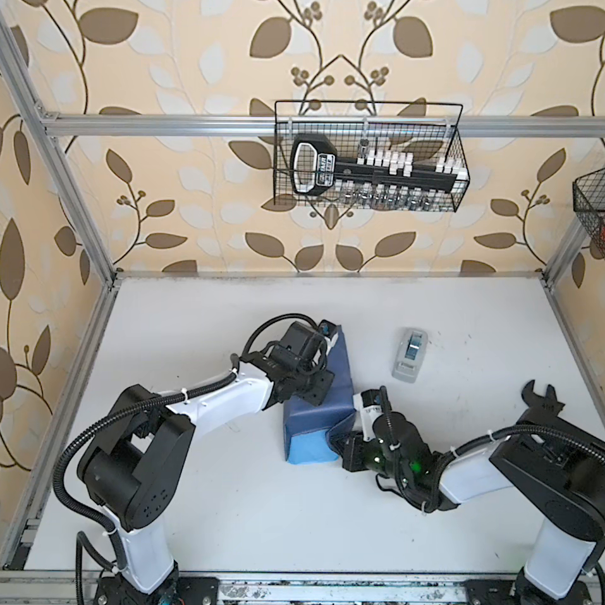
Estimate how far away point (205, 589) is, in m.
0.761
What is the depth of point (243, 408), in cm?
61.3
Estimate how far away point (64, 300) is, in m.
1.067
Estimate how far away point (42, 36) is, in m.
0.830
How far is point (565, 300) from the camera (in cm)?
122.4
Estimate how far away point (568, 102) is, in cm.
90.9
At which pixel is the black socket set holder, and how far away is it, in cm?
(376, 176), 84.6 cm
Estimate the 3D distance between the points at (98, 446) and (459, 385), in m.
0.760
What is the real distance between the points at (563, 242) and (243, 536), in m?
1.024
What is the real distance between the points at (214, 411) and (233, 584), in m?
0.401
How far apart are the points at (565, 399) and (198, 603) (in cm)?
81.5
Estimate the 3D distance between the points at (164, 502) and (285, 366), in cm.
28.3
